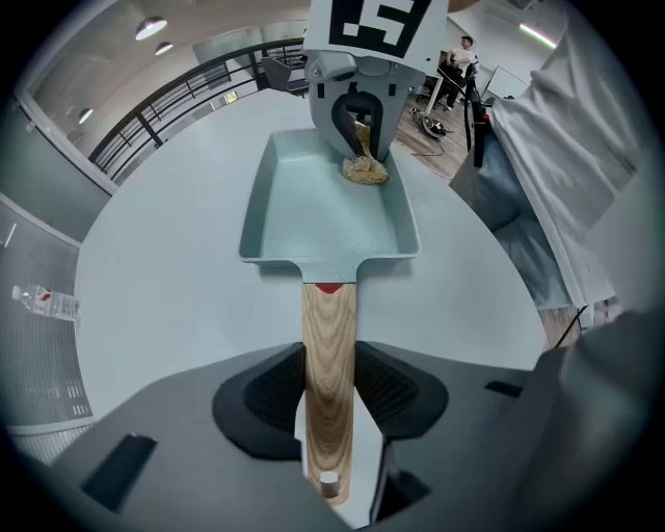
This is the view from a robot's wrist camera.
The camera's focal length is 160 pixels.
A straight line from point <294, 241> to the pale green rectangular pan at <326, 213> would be 4.8 cm long.
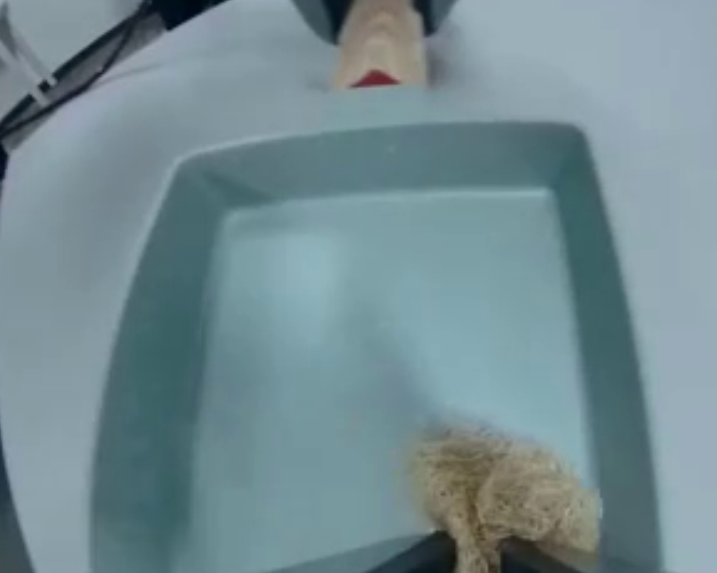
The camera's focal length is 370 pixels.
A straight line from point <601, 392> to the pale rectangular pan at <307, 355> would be 10.0 cm long.
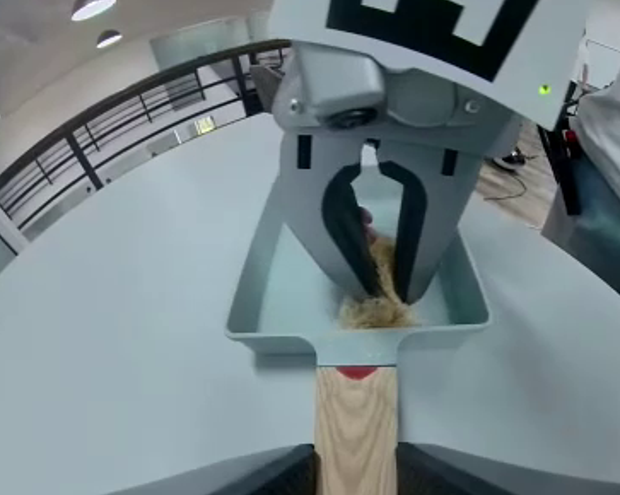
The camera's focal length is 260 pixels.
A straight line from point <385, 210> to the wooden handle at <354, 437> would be 23.1 cm long.
